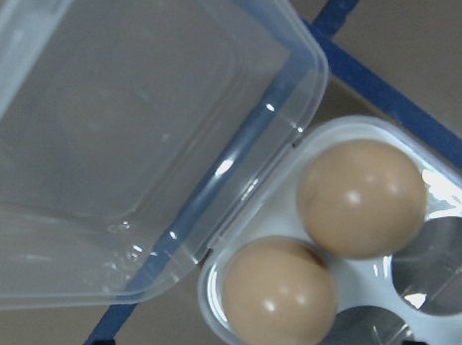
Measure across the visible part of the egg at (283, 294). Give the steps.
Actual size ~ 3.9 cm
Edge pixels: (222, 304), (333, 287)
Apparent size = sqrt((333 - 222)**2 + (304 - 287)**2) = 112 px
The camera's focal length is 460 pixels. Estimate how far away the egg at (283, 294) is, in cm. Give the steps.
Depth = focal length * actual size / apparent size = 460 * 3.9 / 112 = 16.0 cm
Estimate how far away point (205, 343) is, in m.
0.22
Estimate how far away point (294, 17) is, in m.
0.18
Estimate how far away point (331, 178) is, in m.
0.14
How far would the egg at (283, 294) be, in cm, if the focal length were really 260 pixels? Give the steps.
Depth = focal length * actual size / apparent size = 260 * 3.9 / 112 = 9.1 cm
